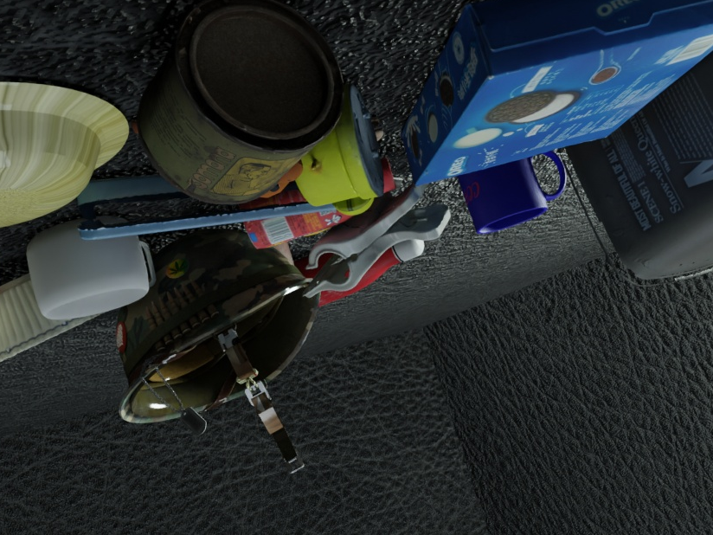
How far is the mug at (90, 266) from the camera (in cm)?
70.0
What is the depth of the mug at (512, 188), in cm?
85.0
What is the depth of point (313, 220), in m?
0.68
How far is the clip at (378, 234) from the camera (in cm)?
75.3
